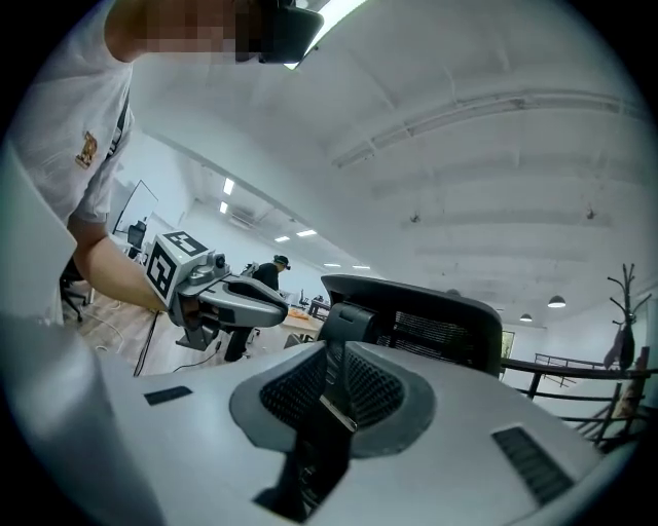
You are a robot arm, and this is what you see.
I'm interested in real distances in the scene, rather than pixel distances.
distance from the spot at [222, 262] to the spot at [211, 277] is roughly 3 centimetres
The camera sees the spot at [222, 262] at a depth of 21 centimetres.
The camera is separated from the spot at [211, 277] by 18 centimetres.
